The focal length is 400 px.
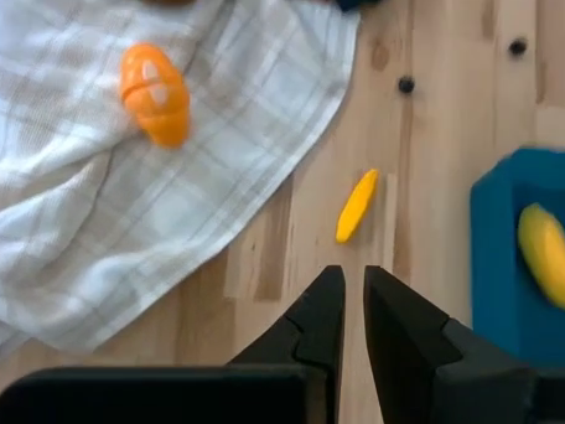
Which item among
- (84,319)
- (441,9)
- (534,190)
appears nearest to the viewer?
(84,319)

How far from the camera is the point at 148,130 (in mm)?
300

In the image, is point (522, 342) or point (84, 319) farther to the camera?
point (522, 342)

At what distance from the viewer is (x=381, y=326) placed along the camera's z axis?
84mm

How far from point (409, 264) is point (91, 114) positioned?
0.877 ft

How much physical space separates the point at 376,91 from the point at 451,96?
0.072 meters

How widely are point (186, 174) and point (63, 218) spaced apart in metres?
0.087

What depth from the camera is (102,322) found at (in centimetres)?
27.2

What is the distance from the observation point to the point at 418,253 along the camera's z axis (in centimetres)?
32.7

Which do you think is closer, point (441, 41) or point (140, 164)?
point (140, 164)

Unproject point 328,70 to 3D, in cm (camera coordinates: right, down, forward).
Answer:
(4.0, -12.1, 34.2)

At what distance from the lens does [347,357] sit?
310 millimetres

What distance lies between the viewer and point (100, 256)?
0.977 feet

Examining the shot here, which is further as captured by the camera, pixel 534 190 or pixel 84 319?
pixel 534 190

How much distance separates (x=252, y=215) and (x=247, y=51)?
136mm

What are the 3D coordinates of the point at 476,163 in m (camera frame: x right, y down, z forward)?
(0.174, -0.044, 0.344)

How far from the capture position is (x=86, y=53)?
0.310 meters

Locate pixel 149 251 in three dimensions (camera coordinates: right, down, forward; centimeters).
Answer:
(-9.5, 2.8, 30.2)

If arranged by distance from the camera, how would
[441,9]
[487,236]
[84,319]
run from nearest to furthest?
1. [84,319]
2. [487,236]
3. [441,9]

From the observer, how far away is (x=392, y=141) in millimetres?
341

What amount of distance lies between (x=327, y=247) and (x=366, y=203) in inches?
1.84

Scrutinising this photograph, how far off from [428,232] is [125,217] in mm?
240

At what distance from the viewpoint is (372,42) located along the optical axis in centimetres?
35.6
